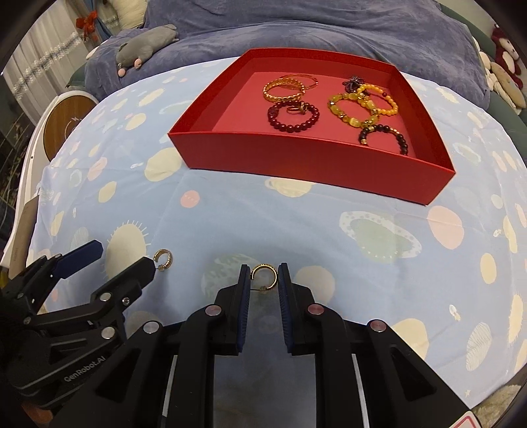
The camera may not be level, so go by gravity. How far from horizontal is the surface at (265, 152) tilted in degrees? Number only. 89
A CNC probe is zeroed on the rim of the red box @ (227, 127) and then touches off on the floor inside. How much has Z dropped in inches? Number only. 1.9
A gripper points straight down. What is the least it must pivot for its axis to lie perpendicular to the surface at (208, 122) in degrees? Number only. 87
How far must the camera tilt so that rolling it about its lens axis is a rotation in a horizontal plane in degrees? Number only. 29
